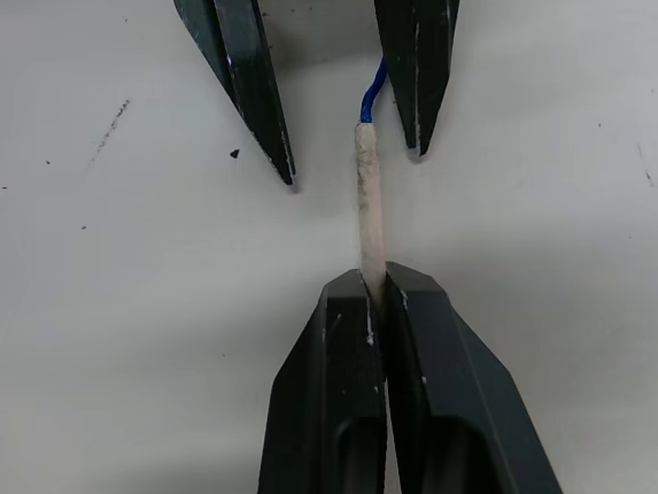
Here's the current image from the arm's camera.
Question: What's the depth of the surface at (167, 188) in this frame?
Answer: 109 millimetres.

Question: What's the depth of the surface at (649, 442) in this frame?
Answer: 95 millimetres.

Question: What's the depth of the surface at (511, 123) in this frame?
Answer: 112 millimetres.

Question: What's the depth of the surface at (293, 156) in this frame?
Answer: 110 millimetres.

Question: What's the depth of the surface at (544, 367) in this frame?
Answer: 98 millimetres.

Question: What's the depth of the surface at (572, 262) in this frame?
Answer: 104 millimetres.

